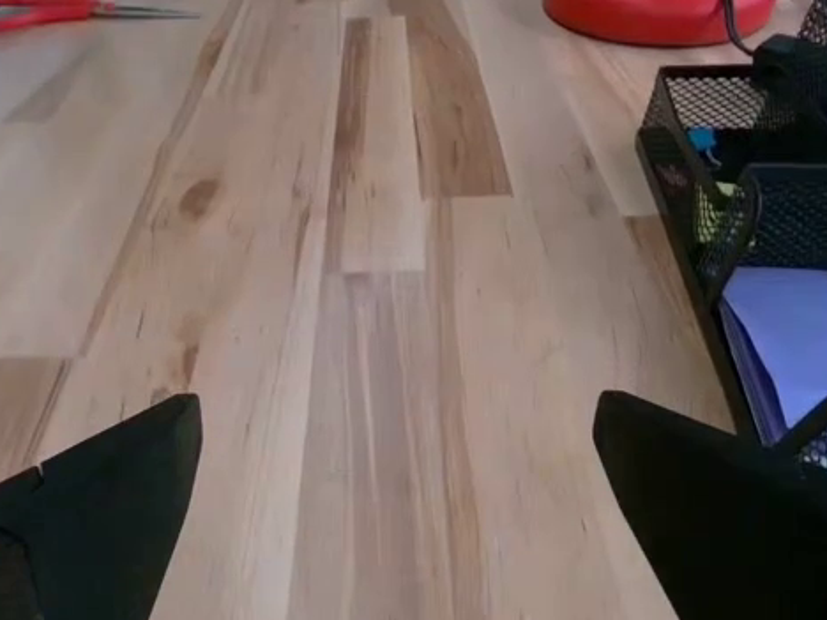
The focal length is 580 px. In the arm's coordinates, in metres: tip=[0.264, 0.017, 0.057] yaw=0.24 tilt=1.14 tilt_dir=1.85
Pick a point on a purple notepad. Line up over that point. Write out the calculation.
Purple notepad: pixel (819, 336)
Going straight down, the gripper lands at: (408, 566)
Gap right in the picture ~ 0.136 m
Gap up in the picture ~ 0.063 m
Picture right, in the arm's axes = (cos(yaw), sin(yaw)) = (cos(0.24), sin(0.24)) = (0.971, 0.238)
Picture up, in the arm's axes = (-sin(yaw), cos(yaw)) = (-0.238, 0.971)
Move = gap right * picture right + gap up * picture up = 0.136 * (0.971, 0.238) + 0.063 * (-0.238, 0.971) = (0.117, 0.094) m
New position = tip + move = (0.264, 0.017) + (0.117, 0.094) = (0.381, 0.111) m
Length of the move = sqrt(0.117**2 + 0.094**2) = 0.150 m
Lined up before the move (within 0.02 m)? 0.150 >= 0.02, so no
